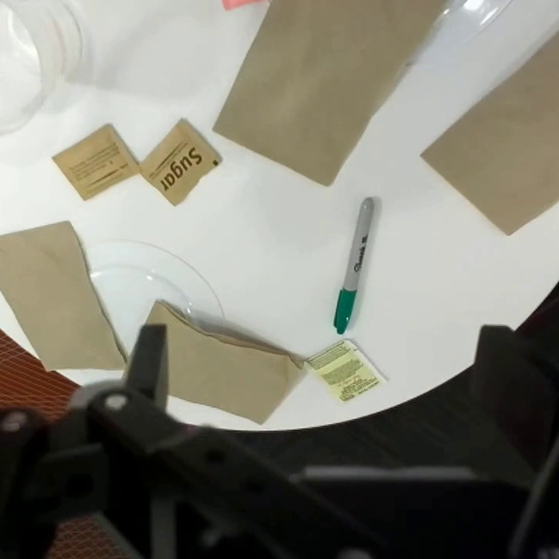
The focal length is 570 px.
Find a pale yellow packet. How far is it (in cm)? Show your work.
Position in the image: (344, 369)
Opposite edges: (327, 386), (363, 355)
Size in the image = √((363 - 327)² + (386 - 355)²) = 48 px
True size ≈ 4.9 cm
Depth = focal length · true size / size in the image = 570 · 4.9 / 48 = 58.2 cm
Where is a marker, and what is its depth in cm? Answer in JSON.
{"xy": [355, 263], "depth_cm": 49.2}
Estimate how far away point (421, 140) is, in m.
0.44
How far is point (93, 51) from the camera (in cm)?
44.2
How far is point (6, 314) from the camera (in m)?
0.59
